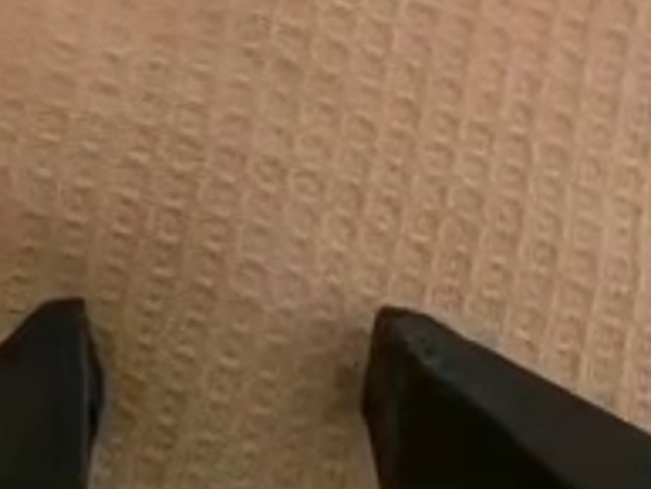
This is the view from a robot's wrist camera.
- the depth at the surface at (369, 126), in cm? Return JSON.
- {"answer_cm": 11.8}
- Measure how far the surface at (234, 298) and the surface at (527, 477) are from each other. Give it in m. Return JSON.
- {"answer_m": 0.044}
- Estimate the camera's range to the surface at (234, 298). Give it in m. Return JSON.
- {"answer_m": 0.113}
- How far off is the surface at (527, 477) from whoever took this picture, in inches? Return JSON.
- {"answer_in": 3.0}
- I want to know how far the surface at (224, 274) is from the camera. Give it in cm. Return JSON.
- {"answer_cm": 11.3}
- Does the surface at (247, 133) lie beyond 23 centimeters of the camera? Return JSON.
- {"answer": false}
